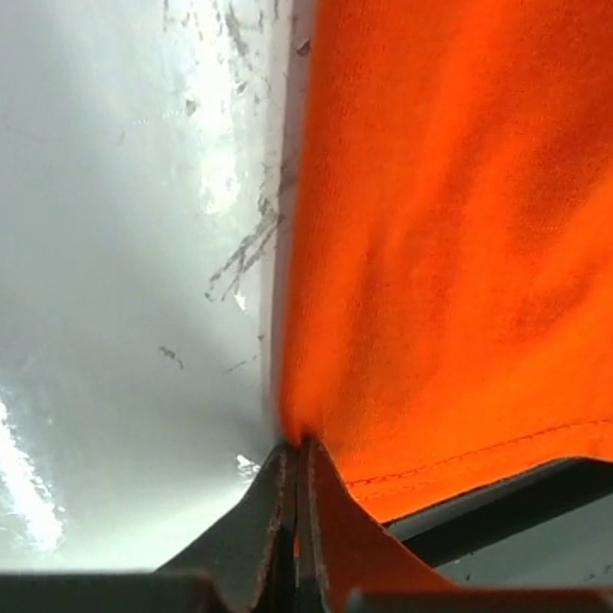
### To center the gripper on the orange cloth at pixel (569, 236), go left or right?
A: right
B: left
A: right

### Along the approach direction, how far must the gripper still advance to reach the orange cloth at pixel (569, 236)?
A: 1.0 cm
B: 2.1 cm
B: 2.1 cm

